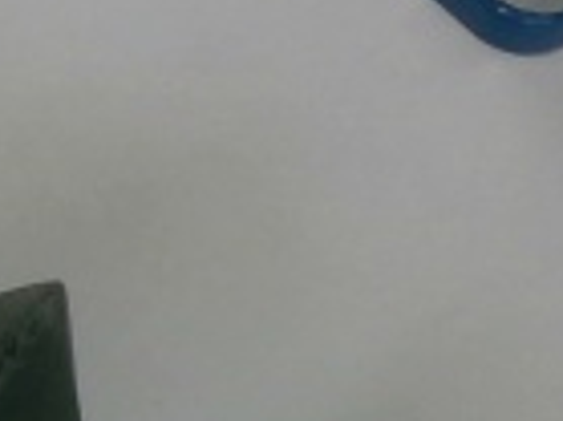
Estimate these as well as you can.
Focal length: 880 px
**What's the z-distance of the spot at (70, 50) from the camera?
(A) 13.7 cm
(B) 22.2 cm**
B

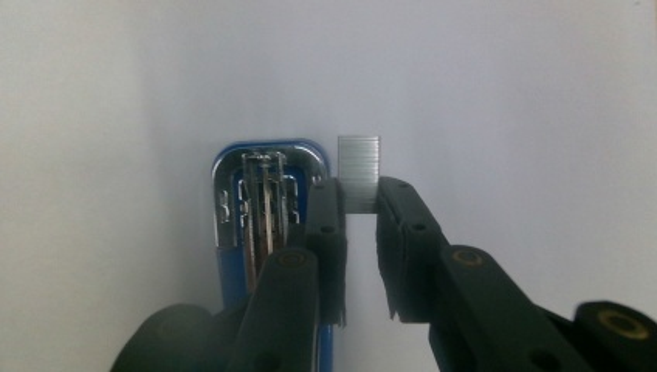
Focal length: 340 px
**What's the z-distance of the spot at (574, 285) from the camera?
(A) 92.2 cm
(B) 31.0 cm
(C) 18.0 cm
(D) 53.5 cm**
C

